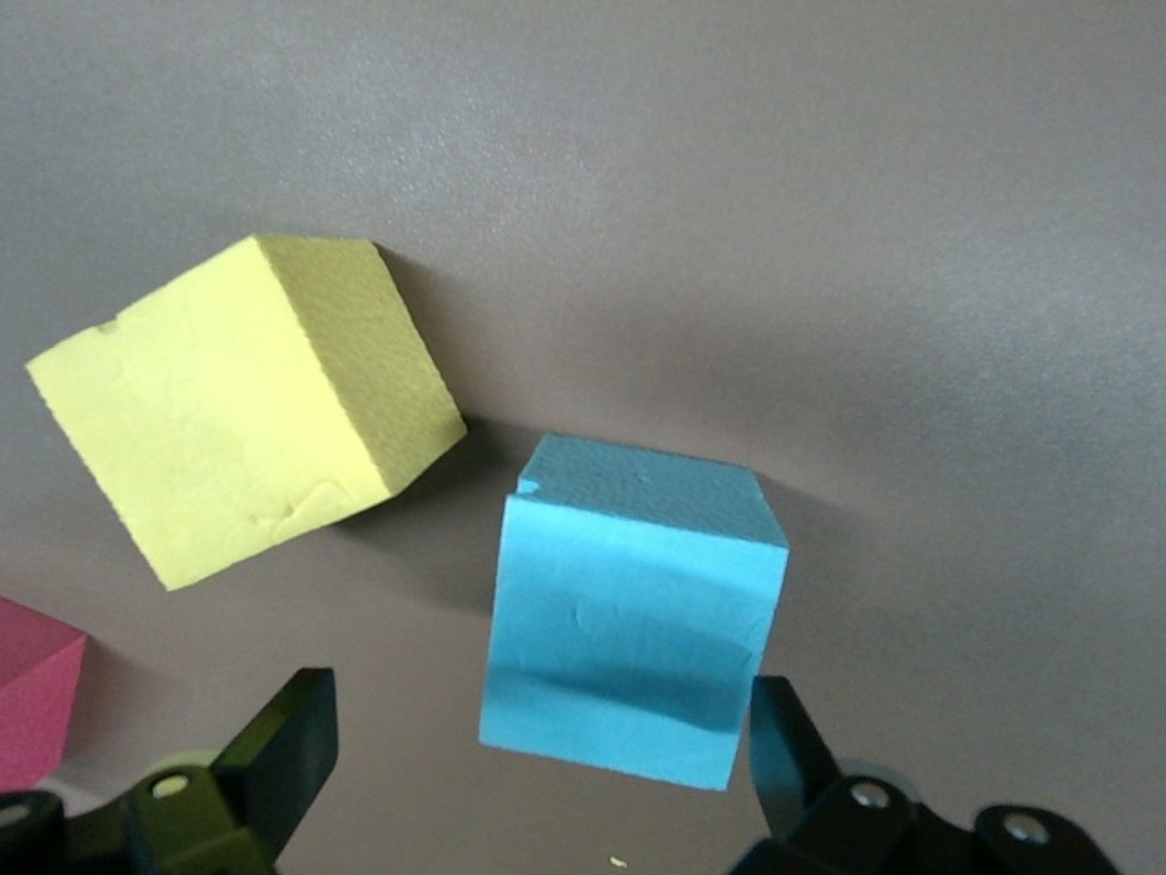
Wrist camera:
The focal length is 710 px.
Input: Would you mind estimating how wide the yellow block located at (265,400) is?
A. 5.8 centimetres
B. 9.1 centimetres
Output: A. 5.8 centimetres
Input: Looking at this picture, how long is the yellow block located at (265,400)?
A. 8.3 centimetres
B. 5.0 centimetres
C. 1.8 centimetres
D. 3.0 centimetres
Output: A. 8.3 centimetres
